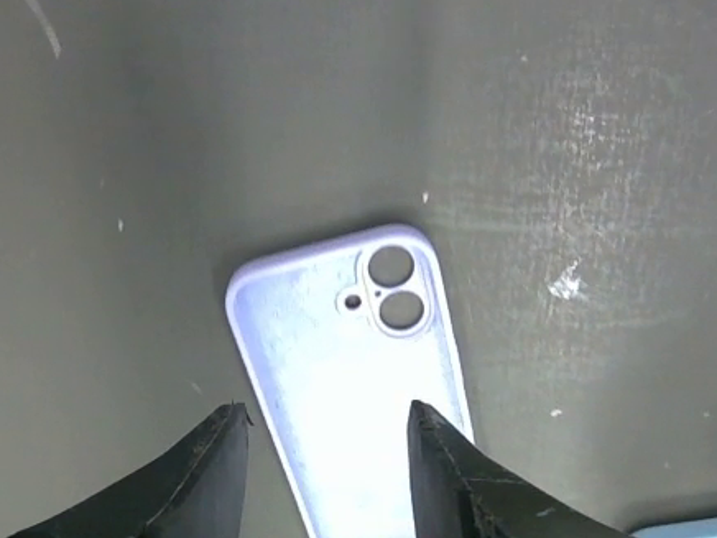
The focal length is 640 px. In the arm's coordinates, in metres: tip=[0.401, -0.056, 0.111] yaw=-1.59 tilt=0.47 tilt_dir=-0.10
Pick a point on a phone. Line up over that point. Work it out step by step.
Phone: pixel (339, 321)
Spot straight below the gripper: (317, 295)
Error right in the image ~ 0.008 m
Error up in the image ~ -0.010 m
Image right, in the arm's axes = (cos(yaw), sin(yaw)) = (cos(-1.59), sin(-1.59)) = (-0.019, -1.000)
Image up, in the arm's axes = (-sin(yaw), cos(yaw)) = (1.000, -0.019)
Move = error right * image right + error up * image up = 0.008 * (-0.019, -1.000) + (-0.010) * (1.000, -0.019) = (-0.010, -0.008) m
Goal = tip + move = (0.401, -0.056) + (-0.010, -0.008) = (0.391, -0.064) m
Distance to move = sqrt((-0.010)**2 + (-0.008)**2) = 0.013 m
Already lined up (within 0.02 m)? 0.013 < 0.02, so yes
